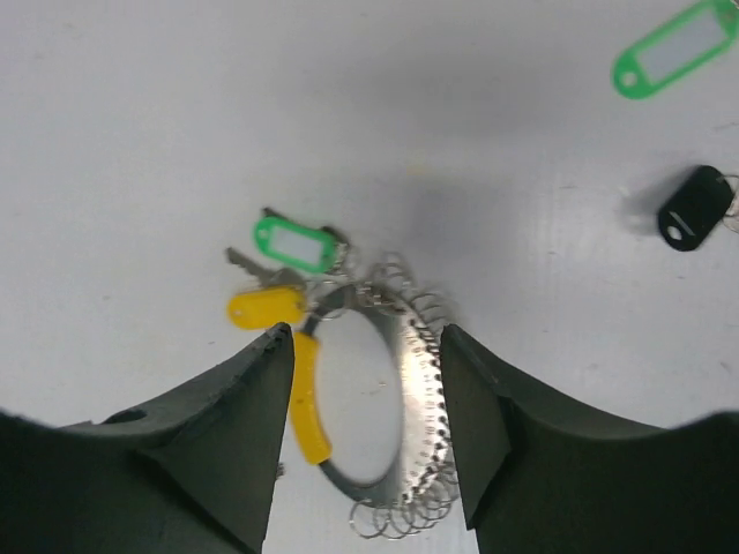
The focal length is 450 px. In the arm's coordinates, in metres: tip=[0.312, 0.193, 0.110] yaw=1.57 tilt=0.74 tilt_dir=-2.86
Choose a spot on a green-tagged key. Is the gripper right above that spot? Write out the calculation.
Green-tagged key: at (306, 248)
Where the gripper would land: (411, 285)
Offset right in the picture ≈ -0.056 m
Offset up in the picture ≈ 0.018 m
Picture right, in the arm's axes = (cos(yaw), sin(yaw)) = (cos(1.57), sin(1.57)) = (0.001, 1.000)
Picture up, in the arm's axes = (-sin(yaw), cos(yaw)) = (-1.000, 0.001)
Move = offset right · picture right + offset up · picture up = -0.056 · (0.001, 1.000) + 0.018 · (-1.000, 0.001) = (-0.018, -0.056) m
Target = tip + move = (0.312, 0.193) + (-0.018, -0.056) = (0.294, 0.137) m
Distance to move = √((-0.018)² + (-0.056)²) = 0.059 m
Lined up (within 0.02 m)? 0.059 ≥ 0.02, so no
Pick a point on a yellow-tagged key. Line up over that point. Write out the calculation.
Yellow-tagged key: at (262, 308)
Where the gripper would land: (411, 285)
Offset right in the picture ≈ -0.084 m
Offset up in the picture ≈ -0.017 m
Picture right, in the arm's axes = (cos(yaw), sin(yaw)) = (cos(1.57), sin(1.57)) = (0.001, 1.000)
Picture up, in the arm's axes = (-sin(yaw), cos(yaw)) = (-1.000, 0.001)
Move = offset right · picture right + offset up · picture up = -0.084 · (0.001, 1.000) + (-0.017) · (-1.000, 0.001) = (0.017, -0.084) m
Target = tip + move = (0.312, 0.193) + (0.017, -0.084) = (0.329, 0.109) m
Distance to move = √(0.017² + (-0.084)²) = 0.086 m
Lined up already (within 0.02 m)? 0.086 ≥ 0.02, so no
